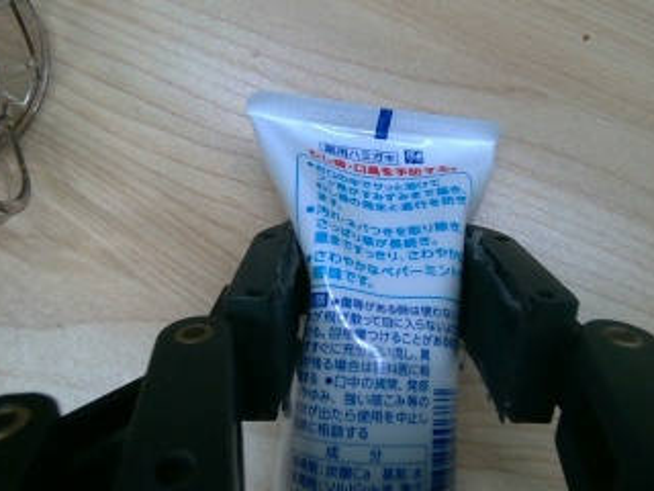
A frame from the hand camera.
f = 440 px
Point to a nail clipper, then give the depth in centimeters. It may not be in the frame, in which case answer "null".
null
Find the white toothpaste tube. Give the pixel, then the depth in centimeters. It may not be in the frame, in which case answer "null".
(375, 254), 8 cm
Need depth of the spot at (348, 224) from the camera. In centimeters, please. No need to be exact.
8 cm
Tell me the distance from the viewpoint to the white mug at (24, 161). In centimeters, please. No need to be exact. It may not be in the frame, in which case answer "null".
null
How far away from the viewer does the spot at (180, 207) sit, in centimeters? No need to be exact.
12 cm
